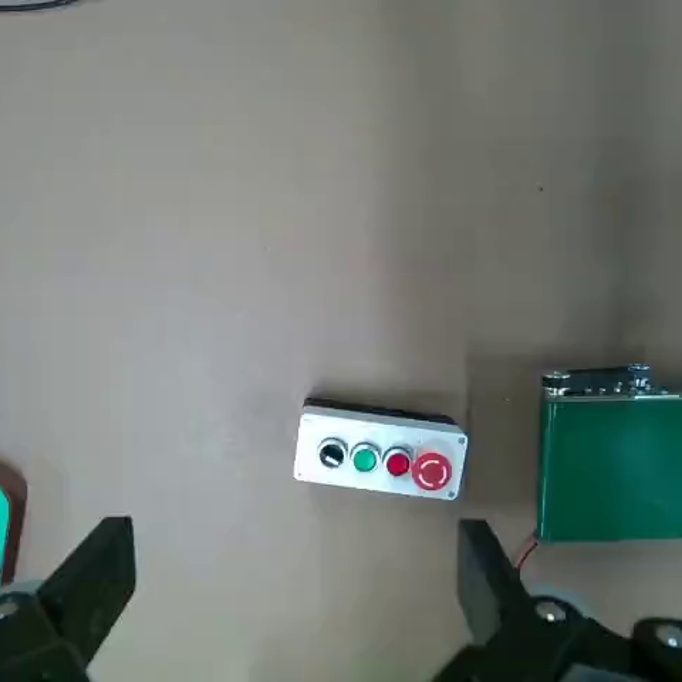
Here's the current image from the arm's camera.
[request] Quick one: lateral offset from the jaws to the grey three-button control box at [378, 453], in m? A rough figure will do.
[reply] 0.05 m to the right
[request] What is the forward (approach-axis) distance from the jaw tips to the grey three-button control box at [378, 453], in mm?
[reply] 388 mm
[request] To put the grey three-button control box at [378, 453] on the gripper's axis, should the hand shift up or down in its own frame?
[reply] down
